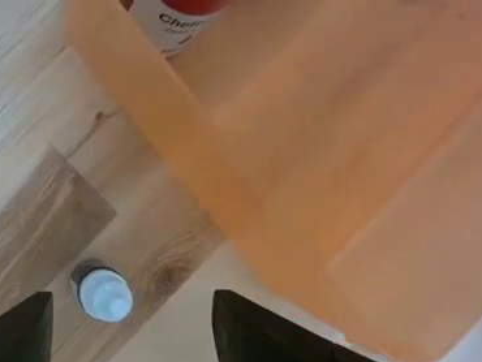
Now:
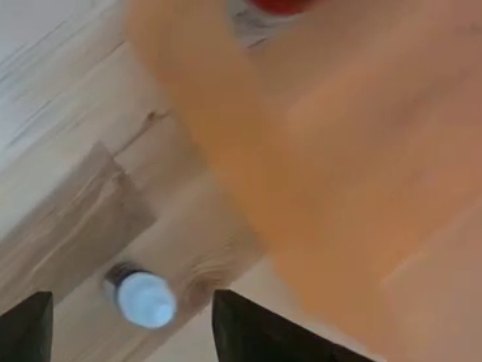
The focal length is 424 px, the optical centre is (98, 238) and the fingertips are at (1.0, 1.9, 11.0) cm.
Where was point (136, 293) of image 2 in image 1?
[96, 290]
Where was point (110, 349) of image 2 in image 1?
[83, 345]
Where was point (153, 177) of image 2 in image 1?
[106, 176]
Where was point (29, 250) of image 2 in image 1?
out of view
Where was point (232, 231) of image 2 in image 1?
[190, 219]
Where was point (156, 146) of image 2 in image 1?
[107, 145]
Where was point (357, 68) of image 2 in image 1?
[291, 54]
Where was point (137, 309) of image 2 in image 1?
[96, 305]
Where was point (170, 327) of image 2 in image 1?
[133, 320]
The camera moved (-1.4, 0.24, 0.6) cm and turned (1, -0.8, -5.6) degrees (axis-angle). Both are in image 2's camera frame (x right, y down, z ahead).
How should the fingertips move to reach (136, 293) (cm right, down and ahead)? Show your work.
In image 1: (96, 290)
Lens distortion: small
Without the rotation = (96, 290) rotated by (-1, 0.8, 5.6) degrees = (96, 297)
Parallax in x = 96 - 136 = -40 px
Pixels from centre = 96 - 98 = -2 px
Depth = (focal length * move right - pixels from centre * move ahead) / parallax = (424 * (-1.4) - (-2) * 0.6) / (-40) = (-593.6 - (-1.2)) / (-40) = -592.4 / (-40) = 14.8 cm
Right of the camera = (x - centre x) * depth / focal length = (136 - 98) * 14.8 / 424 = 1.3 cm
Down from the camera = (y - centre y) * depth / focal length = (293 - 238) * 14.8 / 424 = 1.9 cm
Offset = (right, down, depth) - fingertips = (1.3, 1.9, 14.8) - (1.0, 1.9, 11.0) = (0.3, 0.0, 3.8) cm
Between the fingers? no
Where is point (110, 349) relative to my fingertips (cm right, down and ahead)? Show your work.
In image 1: (83, 345)
Lens distortion: small
Without the rotation = (83, 345) rotated by (-1, 0.8, 5.6) degrees = (78, 351)
Parallax in x = 78 - 110 = -32 px
Pixels from centre = 78 - 98 = -20 px
Depth = (focal length * move right - pixels from centre * move ahead) / parallax = (424 * (-1.4) - (-20) * 0.6) / (-32) = (-593.6 - (-12)) / (-32) = -581.6 / (-32) = 18.2 cm
Right of the camera = (x - centre x) * depth / focal length = (110 - 98) * 18.2 / 424 = 0.5 cm
Down from the camera = (y - centre y) * depth / focal length = (349 - 238) * 18.2 / 424 = 4.8 cm
Offset = (right, down, depth) - fingertips = (0.5, 4.8, 18.2) - (1.0, 1.9, 11.0) = (-0.5, 2.9, 7.2) cm
Between the fingers? no
